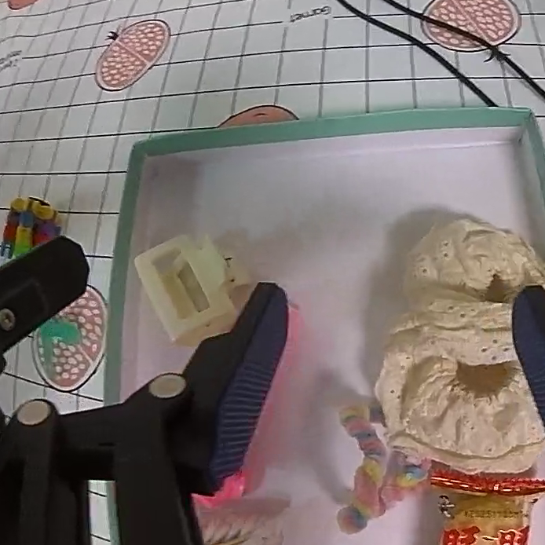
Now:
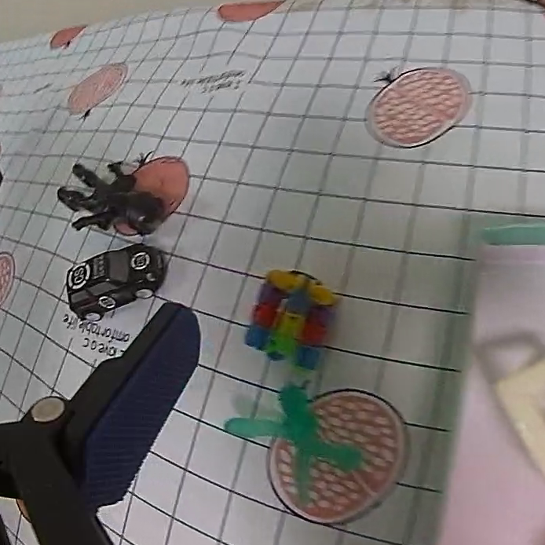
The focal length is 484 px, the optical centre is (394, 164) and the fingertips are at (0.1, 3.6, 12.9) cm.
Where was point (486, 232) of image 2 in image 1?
[142, 145]
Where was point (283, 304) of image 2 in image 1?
[19, 222]
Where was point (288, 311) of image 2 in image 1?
[20, 226]
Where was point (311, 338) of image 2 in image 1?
[37, 244]
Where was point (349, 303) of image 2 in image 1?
[73, 218]
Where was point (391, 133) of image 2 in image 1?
[109, 81]
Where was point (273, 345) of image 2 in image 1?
[14, 253]
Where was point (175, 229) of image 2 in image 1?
out of view
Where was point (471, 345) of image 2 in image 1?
[130, 236]
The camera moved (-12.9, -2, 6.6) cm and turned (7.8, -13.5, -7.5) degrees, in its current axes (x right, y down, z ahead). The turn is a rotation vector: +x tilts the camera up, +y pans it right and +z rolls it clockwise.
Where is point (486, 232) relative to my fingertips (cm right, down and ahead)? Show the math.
Match in image 1: (142, 145)
Lens distortion: too large to triangulate
Depth ≈ 22.0 cm
Right of the camera = (x - centre x) * depth / focal length = (486 - 394) * 22.0 / 484 = 4.2 cm
Down from the camera = (y - centre y) * depth / focal length = (232 - 164) * 22.0 / 484 = 3.1 cm
From the fingertips = (right, down, depth) - fingertips = (4.2, 3.1, 22.0) - (0.1, 3.6, 12.9) = (4.1, -0.5, 9.1) cm
Would closing now pinch that exact spot? no
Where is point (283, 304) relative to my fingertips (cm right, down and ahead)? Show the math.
Match in image 1: (19, 222)
Lens distortion: too large to triangulate
Depth ≈ 21.1 cm
Right of the camera ≈ -5.0 cm
Down from the camera ≈ 6.4 cm
From the fingertips = (right, down, depth) - fingertips = (-5.0, 6.4, 21.1) - (0.1, 3.6, 12.9) = (-5.1, 2.8, 8.2) cm
Would closing now pinch that exact spot? no
